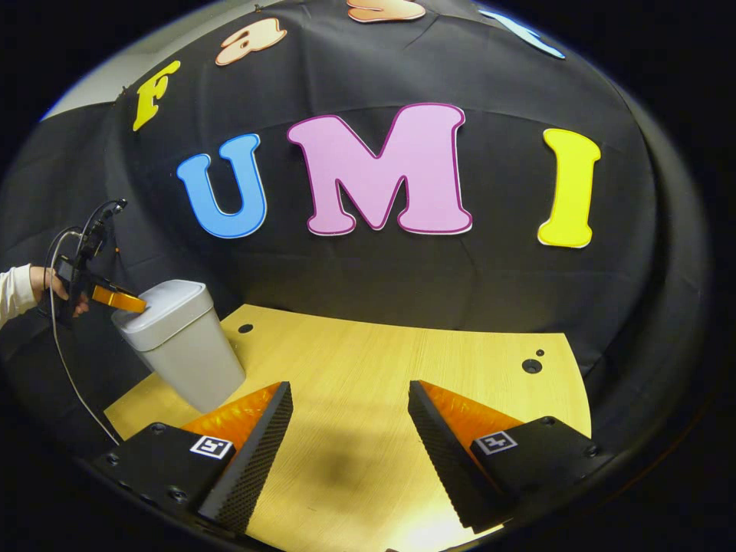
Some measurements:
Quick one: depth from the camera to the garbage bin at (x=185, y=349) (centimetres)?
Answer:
around 37.1 cm
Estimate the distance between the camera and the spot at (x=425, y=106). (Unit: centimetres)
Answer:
around 37.0 cm
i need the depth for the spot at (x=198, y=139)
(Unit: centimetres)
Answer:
around 48.0 cm
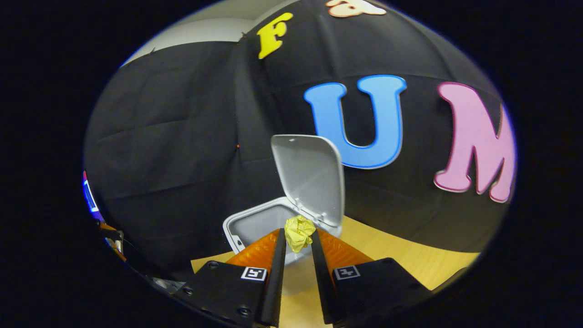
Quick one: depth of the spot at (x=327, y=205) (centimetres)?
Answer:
around 28.7 cm
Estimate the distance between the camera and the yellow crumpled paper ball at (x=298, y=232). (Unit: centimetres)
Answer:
around 13.3 cm
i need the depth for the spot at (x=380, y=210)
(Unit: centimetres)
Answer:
around 46.7 cm
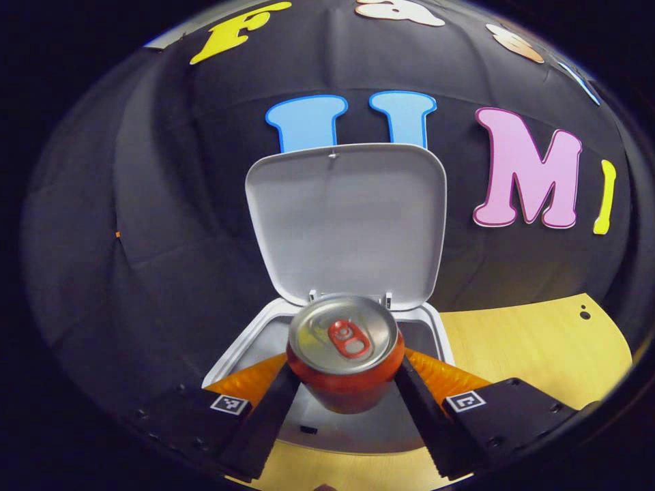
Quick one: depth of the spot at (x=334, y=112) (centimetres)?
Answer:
around 34.3 cm
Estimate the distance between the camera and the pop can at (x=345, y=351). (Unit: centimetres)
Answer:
around 8.7 cm
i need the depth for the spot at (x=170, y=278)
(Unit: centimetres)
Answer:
around 47.5 cm
